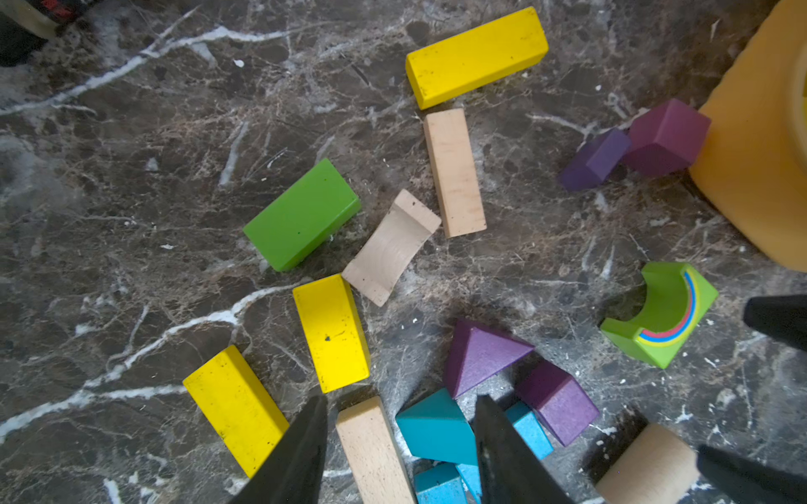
Measuring horizontal pixel position from the image's left edge, is the short yellow block seen at (332,334) nearer to that edge than the long yellow bar seen at (476,57)? Answer: yes
Which direction should the teal wedge be nudged, left or right, to bring it sideways toward the green block seen at (301,213) in the picture? Answer: left
Suppose a light puff of air blows the green block seen at (301,213) slightly toward the camera's right. Do the green block seen at (301,213) and the long yellow bar seen at (476,57) end up further apart or closer together? Answer: closer together
